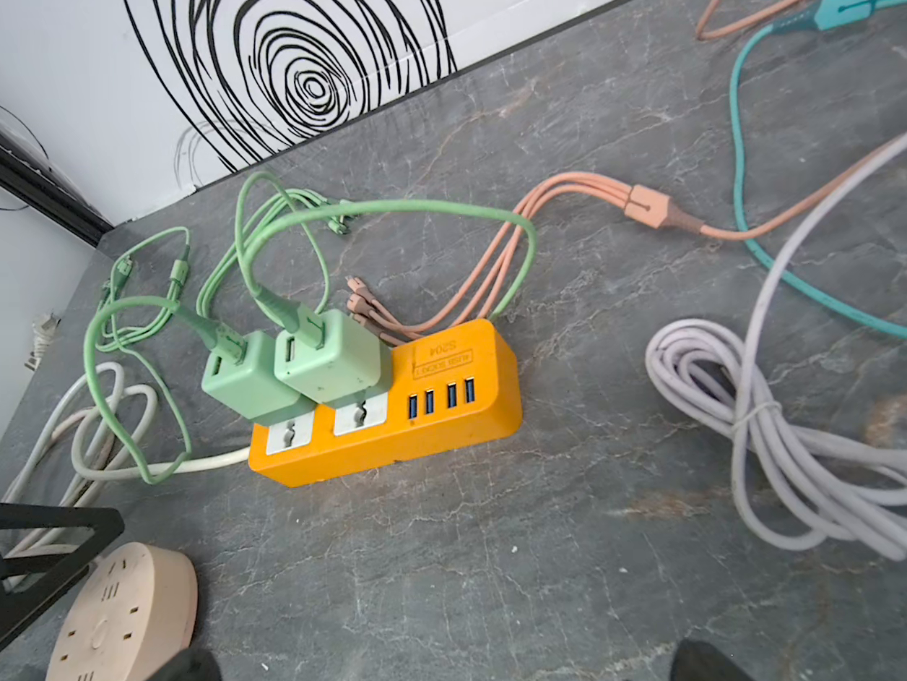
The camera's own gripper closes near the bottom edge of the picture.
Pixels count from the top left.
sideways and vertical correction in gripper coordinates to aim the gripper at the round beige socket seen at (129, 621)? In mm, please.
Left: 178 mm and down: 149 mm.
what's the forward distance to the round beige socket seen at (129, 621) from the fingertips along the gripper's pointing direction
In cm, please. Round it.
13 cm.
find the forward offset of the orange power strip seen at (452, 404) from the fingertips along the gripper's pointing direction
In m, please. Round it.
0.14 m.
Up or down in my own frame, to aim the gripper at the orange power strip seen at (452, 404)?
Down.
